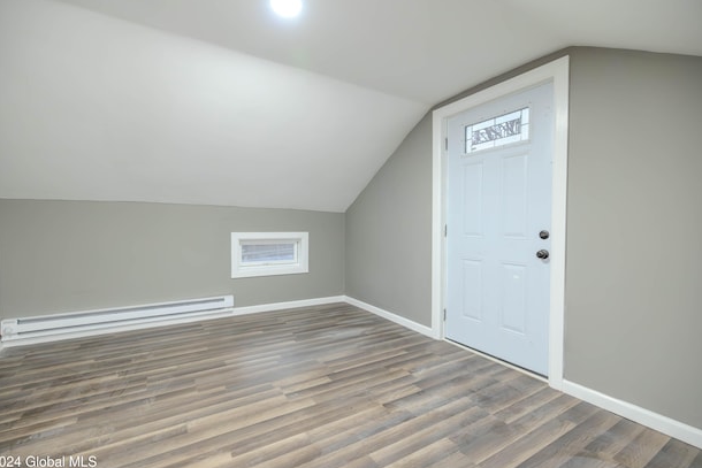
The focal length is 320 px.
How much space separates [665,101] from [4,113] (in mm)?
4171

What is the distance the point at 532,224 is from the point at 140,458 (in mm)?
2721

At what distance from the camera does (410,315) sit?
3420 millimetres

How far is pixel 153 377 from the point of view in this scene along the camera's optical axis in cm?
227

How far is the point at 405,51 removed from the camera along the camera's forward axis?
222 cm

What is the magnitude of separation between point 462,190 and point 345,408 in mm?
2017

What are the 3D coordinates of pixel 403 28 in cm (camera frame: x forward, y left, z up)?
(198, -32, 127)

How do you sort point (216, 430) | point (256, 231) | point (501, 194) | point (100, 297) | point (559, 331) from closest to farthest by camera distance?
1. point (216, 430)
2. point (559, 331)
3. point (501, 194)
4. point (100, 297)
5. point (256, 231)

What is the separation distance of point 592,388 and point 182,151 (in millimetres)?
3644

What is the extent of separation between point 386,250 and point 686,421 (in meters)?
2.62

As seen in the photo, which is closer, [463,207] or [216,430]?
[216,430]

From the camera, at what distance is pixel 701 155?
1612mm

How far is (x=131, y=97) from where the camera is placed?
2.36 meters

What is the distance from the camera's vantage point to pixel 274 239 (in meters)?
4.11

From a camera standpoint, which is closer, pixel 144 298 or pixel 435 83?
pixel 435 83

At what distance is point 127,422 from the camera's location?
5.72 ft

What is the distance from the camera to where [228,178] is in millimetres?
3370

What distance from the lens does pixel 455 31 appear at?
200cm

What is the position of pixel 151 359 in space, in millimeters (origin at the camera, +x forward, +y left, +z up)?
(2578, 1645, -1034)

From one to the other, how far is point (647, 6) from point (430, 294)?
2.43 metres

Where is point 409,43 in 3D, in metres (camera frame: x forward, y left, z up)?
(2.12, -0.38, 1.26)

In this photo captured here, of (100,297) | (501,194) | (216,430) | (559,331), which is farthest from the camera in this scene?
(100,297)

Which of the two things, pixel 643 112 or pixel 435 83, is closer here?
pixel 643 112
